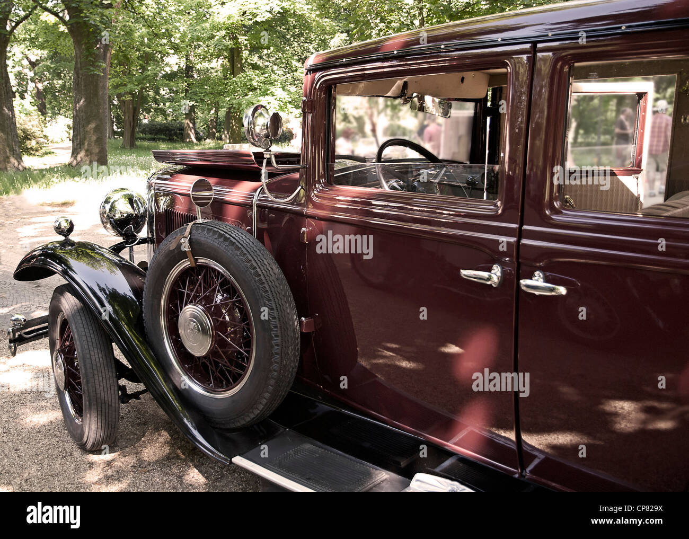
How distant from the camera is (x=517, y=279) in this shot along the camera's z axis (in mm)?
1866

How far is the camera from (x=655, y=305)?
162cm

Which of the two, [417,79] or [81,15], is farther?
[81,15]

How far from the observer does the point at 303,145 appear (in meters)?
2.55

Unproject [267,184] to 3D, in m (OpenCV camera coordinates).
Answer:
(-0.37, -0.41, 2.76)

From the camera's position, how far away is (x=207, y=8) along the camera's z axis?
687 inches

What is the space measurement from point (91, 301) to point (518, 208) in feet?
6.71

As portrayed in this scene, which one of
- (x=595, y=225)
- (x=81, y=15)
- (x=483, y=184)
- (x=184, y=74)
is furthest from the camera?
(x=184, y=74)

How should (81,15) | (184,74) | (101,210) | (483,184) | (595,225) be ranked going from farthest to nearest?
(184,74)
(81,15)
(101,210)
(483,184)
(595,225)

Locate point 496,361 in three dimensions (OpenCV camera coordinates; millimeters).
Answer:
(524, 318, 1971)

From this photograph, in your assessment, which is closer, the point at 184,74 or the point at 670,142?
the point at 670,142

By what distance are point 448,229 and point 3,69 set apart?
14748mm

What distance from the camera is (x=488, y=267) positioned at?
1933mm

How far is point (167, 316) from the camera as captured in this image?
2.72m

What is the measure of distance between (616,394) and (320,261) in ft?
4.12

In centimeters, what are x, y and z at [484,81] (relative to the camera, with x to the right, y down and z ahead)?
(58, -78, 237)

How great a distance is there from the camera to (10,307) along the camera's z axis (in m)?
5.22

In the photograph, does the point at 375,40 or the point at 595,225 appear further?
the point at 375,40

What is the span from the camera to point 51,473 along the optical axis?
276 centimetres

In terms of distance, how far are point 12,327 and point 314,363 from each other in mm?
1855

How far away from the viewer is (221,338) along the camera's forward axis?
2551 mm

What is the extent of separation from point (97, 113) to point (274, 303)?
517 inches

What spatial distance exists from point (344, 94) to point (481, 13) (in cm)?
637
